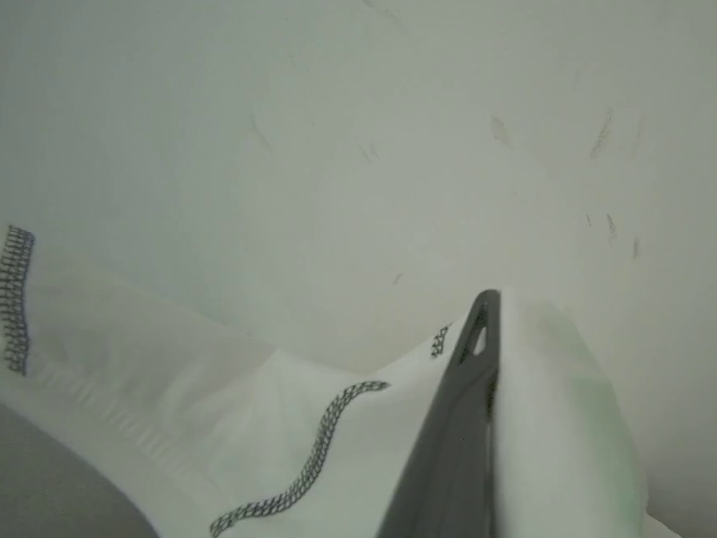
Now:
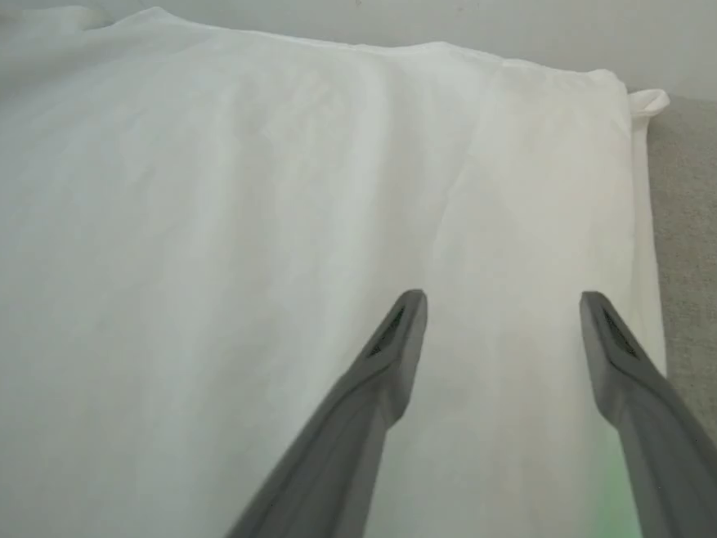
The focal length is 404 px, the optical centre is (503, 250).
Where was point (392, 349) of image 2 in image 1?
on the gripper
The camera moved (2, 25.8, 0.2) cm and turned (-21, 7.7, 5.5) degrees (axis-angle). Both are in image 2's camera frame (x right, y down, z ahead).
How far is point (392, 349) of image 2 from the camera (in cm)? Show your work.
Match in image 1: it moves with the camera, so can't triangulate
Estimated depth ~ 8.6 cm
